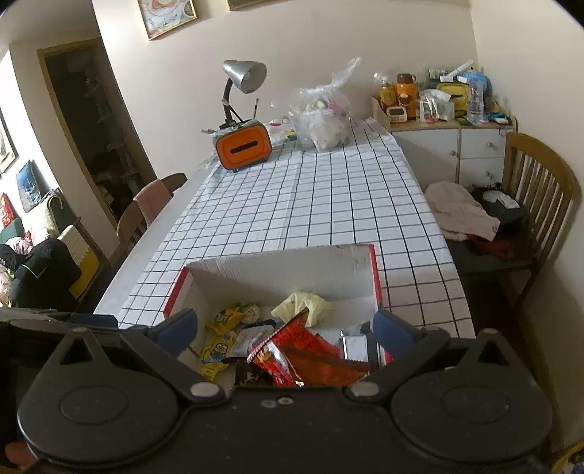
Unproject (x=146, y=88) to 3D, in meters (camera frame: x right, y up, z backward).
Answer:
(-0.745, 0.850, -1.130)

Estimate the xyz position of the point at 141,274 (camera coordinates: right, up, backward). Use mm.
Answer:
(-358, -67, -601)

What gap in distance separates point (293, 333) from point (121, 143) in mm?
3441

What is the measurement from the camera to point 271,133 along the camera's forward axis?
109.2cm

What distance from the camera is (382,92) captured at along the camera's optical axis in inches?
35.85

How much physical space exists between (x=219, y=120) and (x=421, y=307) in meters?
1.25

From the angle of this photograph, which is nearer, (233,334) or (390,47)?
(233,334)

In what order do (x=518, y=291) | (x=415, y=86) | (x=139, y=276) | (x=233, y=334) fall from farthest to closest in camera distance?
(x=415, y=86) > (x=518, y=291) > (x=139, y=276) > (x=233, y=334)

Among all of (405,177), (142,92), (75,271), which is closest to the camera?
(405,177)

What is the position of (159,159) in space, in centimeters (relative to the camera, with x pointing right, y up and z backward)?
(-73.8, 51.4, -140.5)

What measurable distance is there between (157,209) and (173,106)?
2.014 feet

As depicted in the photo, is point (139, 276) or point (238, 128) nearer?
point (139, 276)

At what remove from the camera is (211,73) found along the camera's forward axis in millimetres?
1077

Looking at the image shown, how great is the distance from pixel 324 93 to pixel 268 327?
777mm

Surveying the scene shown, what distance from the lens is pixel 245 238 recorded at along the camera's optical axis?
0.61 meters

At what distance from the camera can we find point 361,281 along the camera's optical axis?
0.38 metres

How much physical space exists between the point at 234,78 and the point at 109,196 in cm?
315.0

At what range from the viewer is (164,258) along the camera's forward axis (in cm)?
62.8

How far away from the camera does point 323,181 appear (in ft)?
2.40

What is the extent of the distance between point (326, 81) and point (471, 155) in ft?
2.35

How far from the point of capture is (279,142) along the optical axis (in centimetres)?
105.4

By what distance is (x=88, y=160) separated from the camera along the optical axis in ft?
8.95
